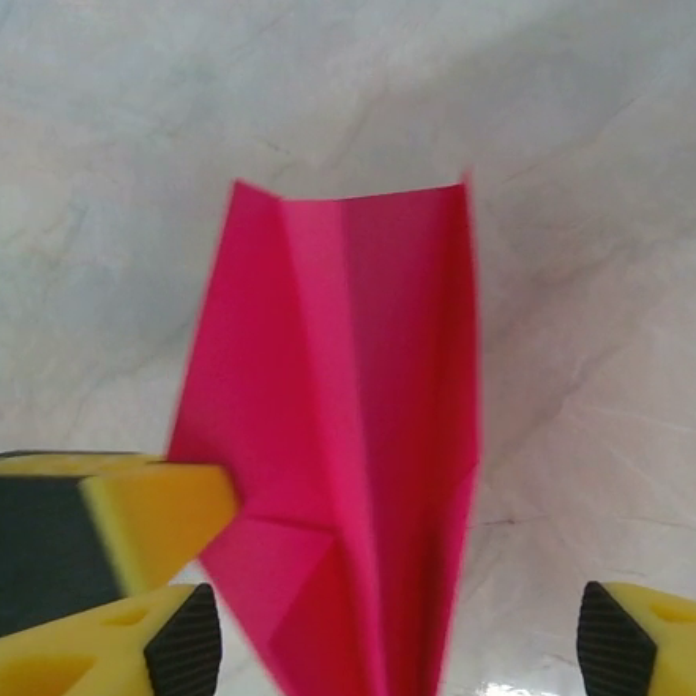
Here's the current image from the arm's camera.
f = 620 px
Work out how far left or right the paper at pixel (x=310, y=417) is from the claw.
(A) right: 2.4cm
(B) left: 2.4cm
B
Give the along-axis distance from the fingertip plane to the paper.
(A) 20.4cm
(B) 12.9cm
(C) 8.1cm
(D) 32.3cm
C
